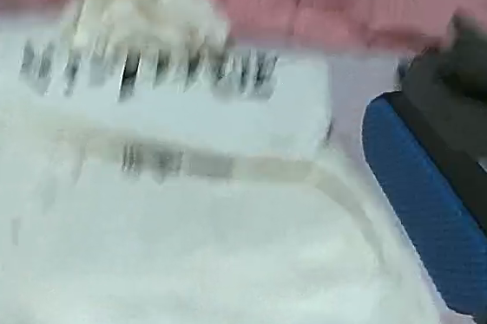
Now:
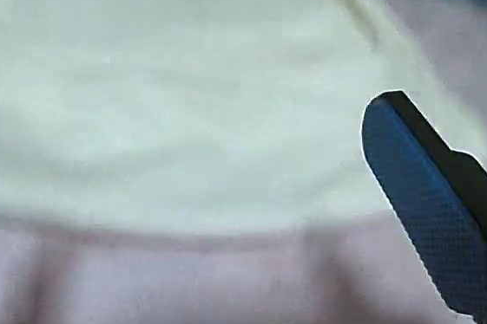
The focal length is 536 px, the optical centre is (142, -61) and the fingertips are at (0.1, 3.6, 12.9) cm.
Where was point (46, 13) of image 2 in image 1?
[83, 235]
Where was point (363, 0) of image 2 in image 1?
[373, 220]
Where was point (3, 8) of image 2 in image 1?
[43, 229]
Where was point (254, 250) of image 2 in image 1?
out of view
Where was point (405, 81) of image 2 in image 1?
[405, 312]
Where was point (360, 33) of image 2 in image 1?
[370, 251]
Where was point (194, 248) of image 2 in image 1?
out of view
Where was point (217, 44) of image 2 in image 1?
[236, 270]
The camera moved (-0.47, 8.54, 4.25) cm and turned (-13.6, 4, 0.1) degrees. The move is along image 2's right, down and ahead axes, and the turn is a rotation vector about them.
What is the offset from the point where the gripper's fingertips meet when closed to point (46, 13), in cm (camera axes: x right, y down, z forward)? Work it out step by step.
Same point in image 1: (83, 235)
Lens distortion: too large to triangulate
Depth by eye ~ 35.4 cm
Right of the camera ~ -6.5 cm
Down from the camera ~ 4.9 cm
From the fingertips = (right, down, depth) - fingertips = (-6.5, 4.9, 35.4) - (0.1, 3.6, 12.9) = (-6.6, 1.3, 22.5) cm
Between the fingers? no
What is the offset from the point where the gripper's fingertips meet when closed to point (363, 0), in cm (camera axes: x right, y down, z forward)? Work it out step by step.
Same point in image 1: (373, 220)
Lens distortion: too large to triangulate
Depth by eye ~ 35.0 cm
Right of the camera ~ 15.4 cm
Down from the camera ~ 4.2 cm
From the fingertips = (right, down, depth) - fingertips = (15.4, 4.2, 35.0) - (0.1, 3.6, 12.9) = (15.3, 0.6, 22.1) cm
Between the fingers? no
